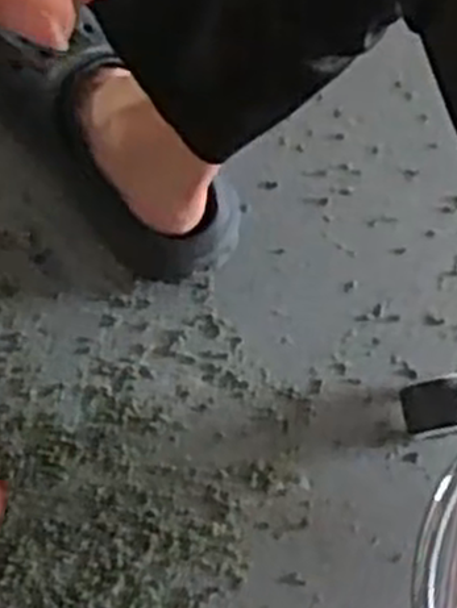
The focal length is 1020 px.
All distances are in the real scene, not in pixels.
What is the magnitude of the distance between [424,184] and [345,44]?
0.30 metres

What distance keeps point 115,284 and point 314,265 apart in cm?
15.5

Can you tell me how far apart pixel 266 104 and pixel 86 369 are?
26.1cm

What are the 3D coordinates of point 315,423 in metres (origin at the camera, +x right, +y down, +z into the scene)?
(0.065, 0.090, 0.774)

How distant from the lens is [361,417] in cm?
77.8

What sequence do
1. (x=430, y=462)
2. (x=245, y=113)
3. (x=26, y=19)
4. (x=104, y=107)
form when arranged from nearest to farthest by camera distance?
(x=26, y=19) → (x=245, y=113) → (x=104, y=107) → (x=430, y=462)

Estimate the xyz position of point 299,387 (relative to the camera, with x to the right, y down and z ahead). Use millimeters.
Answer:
(53, 64, 778)

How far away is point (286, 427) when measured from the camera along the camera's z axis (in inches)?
30.34

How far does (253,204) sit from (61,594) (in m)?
0.33

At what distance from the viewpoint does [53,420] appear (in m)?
0.75

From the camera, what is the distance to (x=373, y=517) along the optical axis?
0.76 metres

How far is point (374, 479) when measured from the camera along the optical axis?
770mm

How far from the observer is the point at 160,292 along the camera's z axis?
785 mm

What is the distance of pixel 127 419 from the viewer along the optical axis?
756 mm

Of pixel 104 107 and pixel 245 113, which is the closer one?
pixel 245 113

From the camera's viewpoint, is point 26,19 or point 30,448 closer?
point 26,19

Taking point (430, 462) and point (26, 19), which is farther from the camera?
point (430, 462)

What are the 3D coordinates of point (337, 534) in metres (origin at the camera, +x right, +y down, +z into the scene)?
(0.080, 0.171, 0.758)

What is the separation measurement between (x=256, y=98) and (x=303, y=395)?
26.1cm

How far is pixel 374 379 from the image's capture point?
0.79 meters

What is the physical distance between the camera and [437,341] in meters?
0.80

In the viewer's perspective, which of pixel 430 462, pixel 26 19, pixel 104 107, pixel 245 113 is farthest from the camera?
pixel 430 462
